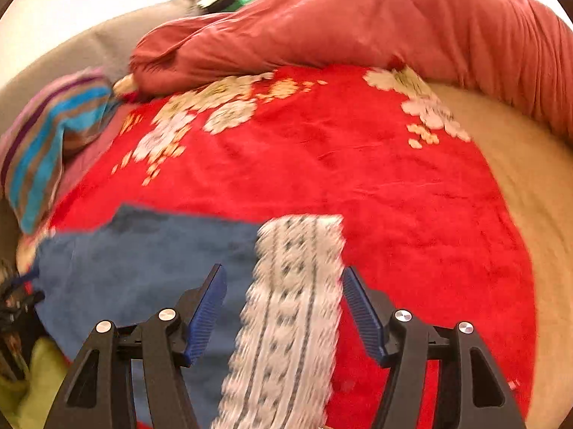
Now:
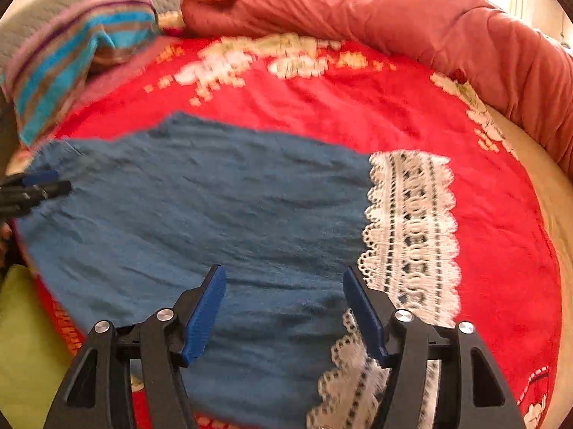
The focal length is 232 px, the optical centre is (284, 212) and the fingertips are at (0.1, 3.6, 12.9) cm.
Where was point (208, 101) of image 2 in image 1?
[154, 178]
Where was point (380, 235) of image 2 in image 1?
[258, 313]
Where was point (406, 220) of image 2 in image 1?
[282, 298]
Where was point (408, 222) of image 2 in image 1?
[284, 299]
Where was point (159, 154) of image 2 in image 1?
[115, 249]
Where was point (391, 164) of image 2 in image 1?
[274, 234]
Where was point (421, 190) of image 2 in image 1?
[302, 262]
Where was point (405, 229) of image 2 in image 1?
[280, 307]
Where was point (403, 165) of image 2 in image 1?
[285, 234]
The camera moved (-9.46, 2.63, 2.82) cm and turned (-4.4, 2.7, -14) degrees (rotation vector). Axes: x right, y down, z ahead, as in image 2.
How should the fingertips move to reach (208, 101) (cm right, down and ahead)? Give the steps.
In image 1: (154, 178)
Lens distortion: too large to triangulate
Estimated depth ≈ 28.3 cm
Right of the camera ≈ -10.6 cm
Down from the camera ≈ -15.4 cm
From the fingertips = (right, down, depth) - fingertips = (-10.6, -15.4, 28.3) - (0.1, 3.6, 12.9) = (-10.7, -19.0, 15.4) cm
Is that point where the fingertips would close? no
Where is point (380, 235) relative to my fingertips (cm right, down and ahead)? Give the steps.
In image 1: (258, 313)
Lens distortion: small
Without the rotation = (258, 313) rotated by (4.4, -2.7, 14) degrees = (227, 283)
Parallax in x = 227 - 380 = -153 px
Pixels from centre = 227 - 284 = -57 px
Depth = (focal length * move right - pixels from centre * move ahead) / parallax = (232 * (-9.46) - (-57) * 2.82) / (-153) = (-2194.72 - (-160.74)) / (-153) = -2033.98 / (-153) = 13.3 cm
Right of the camera ≈ 5.9 cm
Down from the camera ≈ 1.4 cm
From the fingertips = (right, down, depth) - fingertips = (5.9, 1.4, 13.3) - (0.1, 3.6, 12.9) = (5.8, -2.2, 0.4) cm
Is that point where the fingertips would close? no
